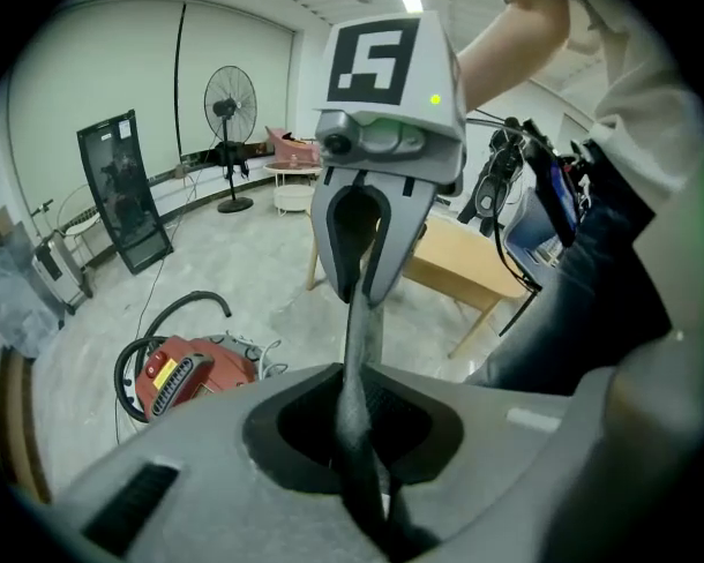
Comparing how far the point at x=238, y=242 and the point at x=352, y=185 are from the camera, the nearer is the point at x=352, y=185.
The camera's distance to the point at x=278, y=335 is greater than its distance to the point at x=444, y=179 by sixty-seven centimetres.
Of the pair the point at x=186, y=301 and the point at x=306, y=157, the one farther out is the point at x=306, y=157.
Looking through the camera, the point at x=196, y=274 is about ninety-one centimetres away.
